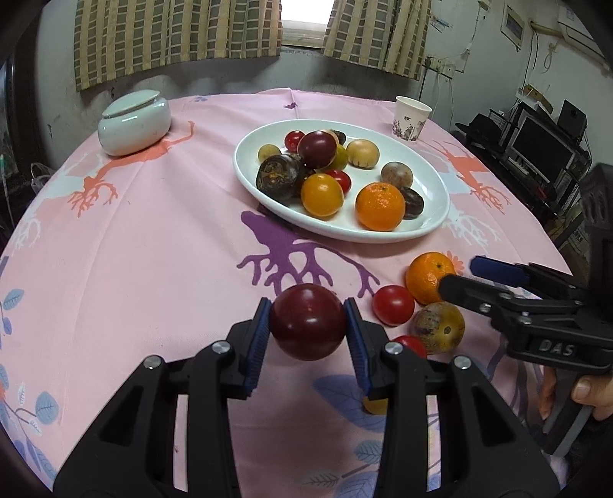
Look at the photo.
What's the actual width across the dark red plum in cm? Digits only.
3.5
Let me know the depth of the worktop. [cm] Digits only.
18.1
Give me the range from the camera to the dark red plum. [cm] Digits only.
9.8
